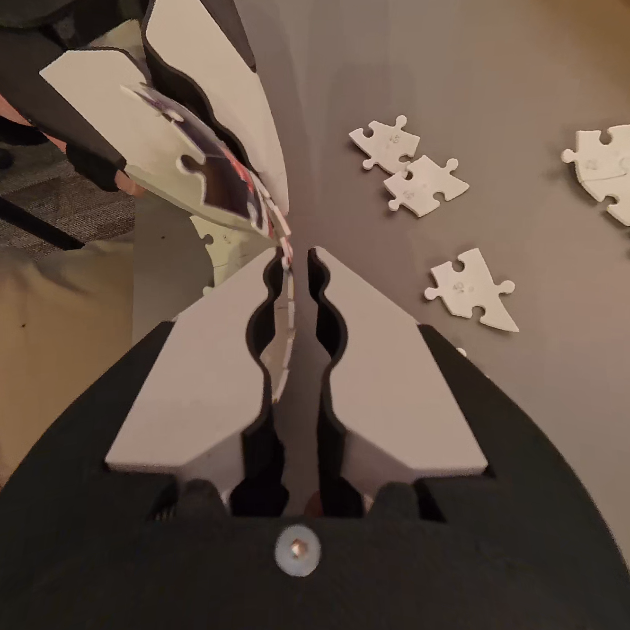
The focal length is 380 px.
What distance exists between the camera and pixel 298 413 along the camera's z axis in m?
0.177

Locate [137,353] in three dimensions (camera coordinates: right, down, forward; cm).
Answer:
(-4.0, 0.8, 8.4)

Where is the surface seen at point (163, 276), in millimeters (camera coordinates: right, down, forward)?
(-87, -24, 213)

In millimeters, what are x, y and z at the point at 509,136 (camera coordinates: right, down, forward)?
(96, -91, 188)

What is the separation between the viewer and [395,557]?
52 millimetres

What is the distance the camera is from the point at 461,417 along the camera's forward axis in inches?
2.97

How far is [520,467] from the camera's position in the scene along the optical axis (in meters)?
0.068

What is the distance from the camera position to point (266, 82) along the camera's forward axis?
0.235 metres

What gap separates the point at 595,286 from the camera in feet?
0.538

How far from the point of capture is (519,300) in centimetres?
16.9

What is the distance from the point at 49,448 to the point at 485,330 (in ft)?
0.520

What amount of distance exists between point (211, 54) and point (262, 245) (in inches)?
2.90

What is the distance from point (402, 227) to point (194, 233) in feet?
0.384

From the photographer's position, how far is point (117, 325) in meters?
0.256

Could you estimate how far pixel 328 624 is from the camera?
0.046 metres

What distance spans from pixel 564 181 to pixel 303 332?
5.50 inches
